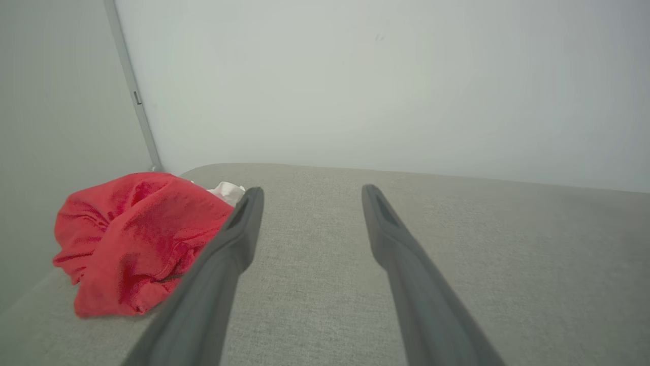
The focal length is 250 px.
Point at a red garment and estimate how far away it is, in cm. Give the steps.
Pixel: (136, 225)
Opposite edges: (74, 305), (172, 175)
Size in the image = sqrt((172 - 74)**2 + (305 - 175)**2) = 163 px
True size ~ 14.7 cm
Distance = focal length * true size / size in the image = 250 * 14.7 / 163 = 22.5 cm
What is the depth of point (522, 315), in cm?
22.0
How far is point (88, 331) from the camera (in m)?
0.21
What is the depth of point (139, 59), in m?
0.67
